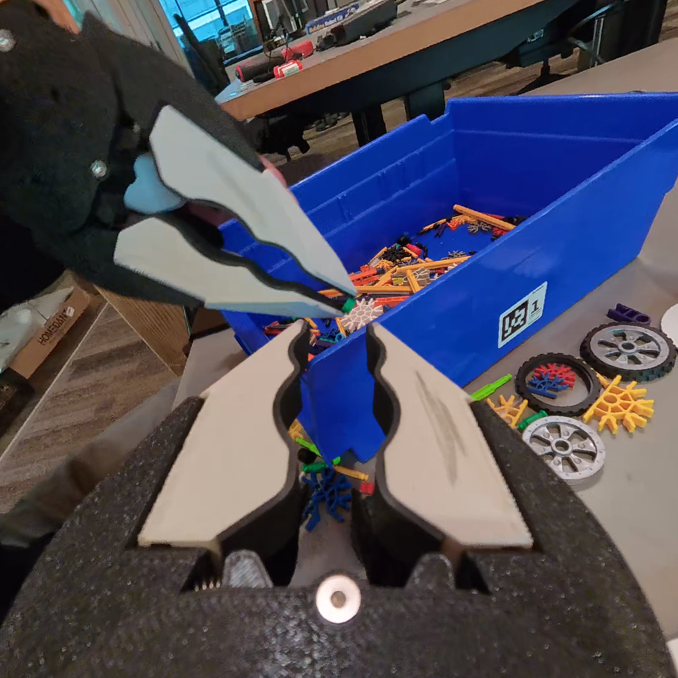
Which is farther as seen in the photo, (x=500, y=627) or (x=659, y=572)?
(x=659, y=572)

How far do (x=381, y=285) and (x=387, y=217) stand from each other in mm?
82

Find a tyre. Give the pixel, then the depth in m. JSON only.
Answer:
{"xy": [556, 382], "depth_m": 0.219}

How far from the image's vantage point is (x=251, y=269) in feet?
0.528

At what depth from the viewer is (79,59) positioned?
0.134m

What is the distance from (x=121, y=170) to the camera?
154mm

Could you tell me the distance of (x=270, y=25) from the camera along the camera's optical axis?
389.4cm

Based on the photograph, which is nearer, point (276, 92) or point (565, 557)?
point (565, 557)

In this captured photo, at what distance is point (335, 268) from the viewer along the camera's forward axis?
6.58 inches

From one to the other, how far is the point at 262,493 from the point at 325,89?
71.6 centimetres

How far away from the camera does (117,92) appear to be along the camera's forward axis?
0.139 metres

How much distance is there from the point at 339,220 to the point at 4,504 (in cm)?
176.2

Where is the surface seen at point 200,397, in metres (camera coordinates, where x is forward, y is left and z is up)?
(0.094, 0.036, -0.016)

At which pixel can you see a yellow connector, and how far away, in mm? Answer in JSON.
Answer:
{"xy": [617, 404], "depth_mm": 197}

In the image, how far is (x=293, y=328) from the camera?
0.127 m

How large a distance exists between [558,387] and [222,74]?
4.262 meters

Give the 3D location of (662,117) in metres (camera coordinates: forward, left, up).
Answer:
(0.236, -0.200, 0.135)

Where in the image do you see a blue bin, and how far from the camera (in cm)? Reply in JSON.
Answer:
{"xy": [519, 232], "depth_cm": 17.9}

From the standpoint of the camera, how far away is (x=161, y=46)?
4691 millimetres

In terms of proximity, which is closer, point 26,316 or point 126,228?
point 126,228
